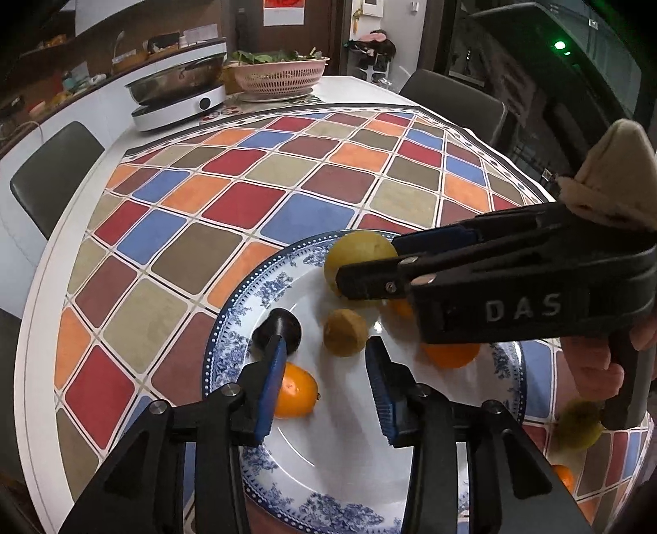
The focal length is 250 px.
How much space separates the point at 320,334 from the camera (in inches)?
6.25

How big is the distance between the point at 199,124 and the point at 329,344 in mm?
517

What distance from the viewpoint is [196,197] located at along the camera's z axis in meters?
0.246

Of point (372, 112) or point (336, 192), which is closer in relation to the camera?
point (336, 192)

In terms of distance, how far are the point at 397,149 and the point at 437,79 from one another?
50.8 centimetres

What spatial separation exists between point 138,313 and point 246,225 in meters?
0.124

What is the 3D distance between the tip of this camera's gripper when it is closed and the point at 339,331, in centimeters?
1.3

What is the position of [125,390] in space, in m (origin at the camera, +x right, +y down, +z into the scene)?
(-0.143, 0.079, 0.125)

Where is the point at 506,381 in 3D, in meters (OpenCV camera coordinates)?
(0.124, 0.071, 0.131)

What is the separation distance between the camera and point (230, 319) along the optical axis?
15.2 cm

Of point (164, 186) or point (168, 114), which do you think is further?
point (168, 114)

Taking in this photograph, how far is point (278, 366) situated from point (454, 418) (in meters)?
0.074

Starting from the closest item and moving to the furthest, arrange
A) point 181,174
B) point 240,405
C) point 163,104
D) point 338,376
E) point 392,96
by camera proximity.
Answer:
point 240,405
point 338,376
point 181,174
point 163,104
point 392,96

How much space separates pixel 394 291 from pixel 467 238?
6.8 centimetres

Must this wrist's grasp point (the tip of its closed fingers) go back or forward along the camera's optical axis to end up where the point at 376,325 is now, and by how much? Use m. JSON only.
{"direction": "forward", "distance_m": 0.034}

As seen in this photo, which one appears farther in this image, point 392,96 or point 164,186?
point 392,96

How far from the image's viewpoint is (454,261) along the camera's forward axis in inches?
3.07

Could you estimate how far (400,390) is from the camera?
0.081 m

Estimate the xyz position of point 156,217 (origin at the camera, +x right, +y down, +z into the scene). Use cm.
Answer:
(-18.7, -6.8, 22.8)

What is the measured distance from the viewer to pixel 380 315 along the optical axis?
6.62 inches

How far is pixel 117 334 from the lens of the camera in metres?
0.149

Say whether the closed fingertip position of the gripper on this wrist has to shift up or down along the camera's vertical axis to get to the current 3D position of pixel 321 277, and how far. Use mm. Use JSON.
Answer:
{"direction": "up", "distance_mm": 36}

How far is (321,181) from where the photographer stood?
0.869 ft

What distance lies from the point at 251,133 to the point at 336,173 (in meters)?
0.193

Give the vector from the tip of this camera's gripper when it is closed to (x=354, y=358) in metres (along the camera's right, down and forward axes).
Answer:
(0.018, 0.014, 0.020)

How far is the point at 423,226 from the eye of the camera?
230 mm

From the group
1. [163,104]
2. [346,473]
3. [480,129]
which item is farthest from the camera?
[480,129]
